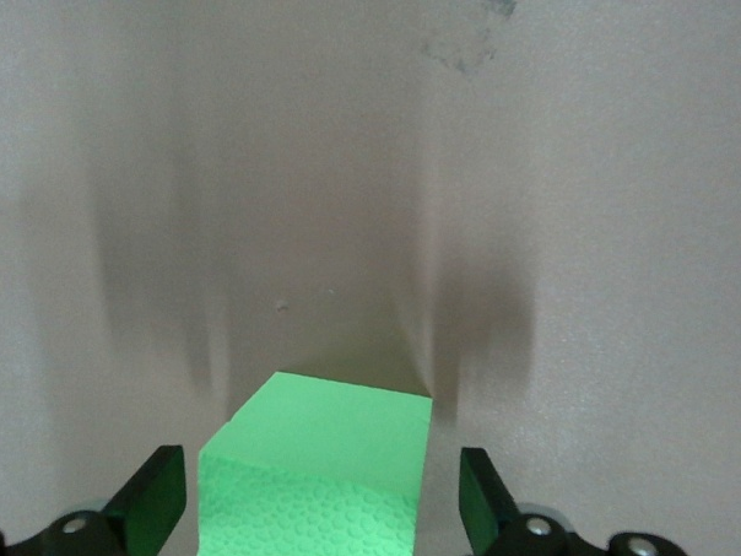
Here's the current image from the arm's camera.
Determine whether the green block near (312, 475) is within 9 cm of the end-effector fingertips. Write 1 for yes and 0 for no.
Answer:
1
